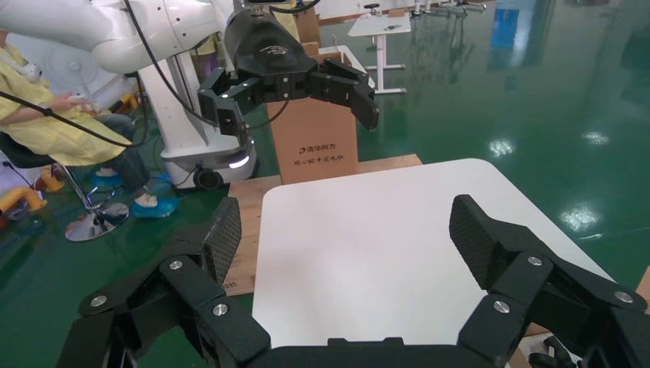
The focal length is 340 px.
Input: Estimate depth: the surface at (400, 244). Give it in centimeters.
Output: 64.1 cm
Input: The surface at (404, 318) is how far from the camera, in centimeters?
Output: 51.4 cm
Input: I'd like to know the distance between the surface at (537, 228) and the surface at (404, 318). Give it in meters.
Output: 0.337 m
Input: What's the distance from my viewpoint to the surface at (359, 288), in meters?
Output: 0.567 m
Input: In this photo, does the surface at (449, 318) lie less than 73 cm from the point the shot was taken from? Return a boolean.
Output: True
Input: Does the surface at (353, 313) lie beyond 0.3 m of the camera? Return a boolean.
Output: True
